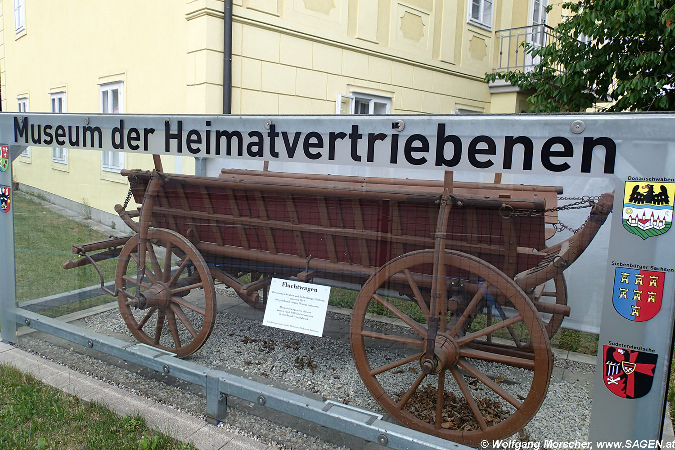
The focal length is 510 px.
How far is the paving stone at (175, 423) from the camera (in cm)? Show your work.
Edges: (135, 408), (198, 431)
Real span ≈ 41.3 cm
Span in pixels = sqrt((198 - 135)^2 + (431 - 408)^2) = 67 px
Depth = focal length * real span / span in pixels = 510 * 41.3 / 67 = 314.4 cm
